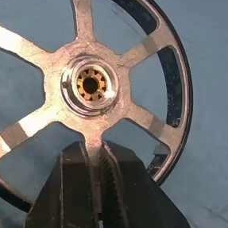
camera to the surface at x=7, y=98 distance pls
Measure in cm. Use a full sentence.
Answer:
The distance from the camera to the surface at x=7, y=98 is 15.5 cm.
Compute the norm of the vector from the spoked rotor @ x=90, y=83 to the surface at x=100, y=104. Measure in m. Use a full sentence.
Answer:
A straight line from the spoked rotor @ x=90, y=83 to the surface at x=100, y=104 would be 0.008 m long.
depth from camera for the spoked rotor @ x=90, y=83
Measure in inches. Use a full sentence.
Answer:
From the viewpoint of this photo, the spoked rotor @ x=90, y=83 is 4.0 in away.
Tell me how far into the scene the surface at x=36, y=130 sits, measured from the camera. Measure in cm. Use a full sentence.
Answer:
The surface at x=36, y=130 appears at a camera distance of 9.5 cm.
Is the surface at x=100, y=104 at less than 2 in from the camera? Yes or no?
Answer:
no
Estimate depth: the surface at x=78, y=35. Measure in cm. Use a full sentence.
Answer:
From where the picture was taken, the surface at x=78, y=35 is about 10.2 cm away.
